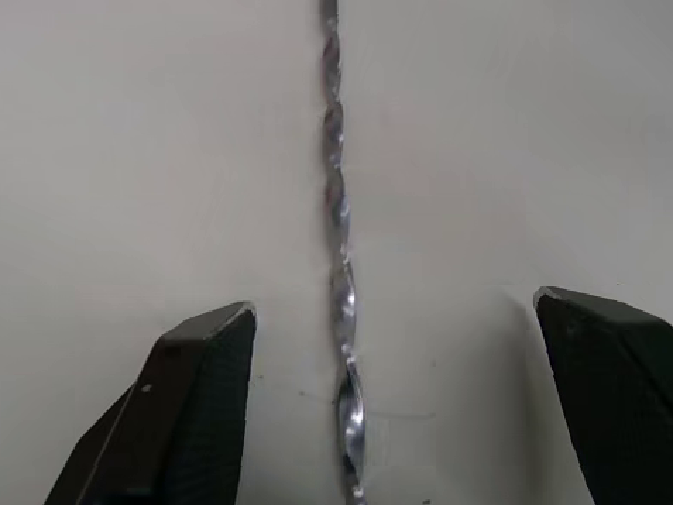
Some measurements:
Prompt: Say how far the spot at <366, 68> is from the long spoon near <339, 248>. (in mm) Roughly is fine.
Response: 47

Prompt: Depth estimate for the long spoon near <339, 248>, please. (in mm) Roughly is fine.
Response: 114

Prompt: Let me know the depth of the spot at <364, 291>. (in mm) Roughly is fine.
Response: 110

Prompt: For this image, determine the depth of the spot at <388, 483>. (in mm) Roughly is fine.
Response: 96

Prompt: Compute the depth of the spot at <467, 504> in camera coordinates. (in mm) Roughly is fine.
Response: 94

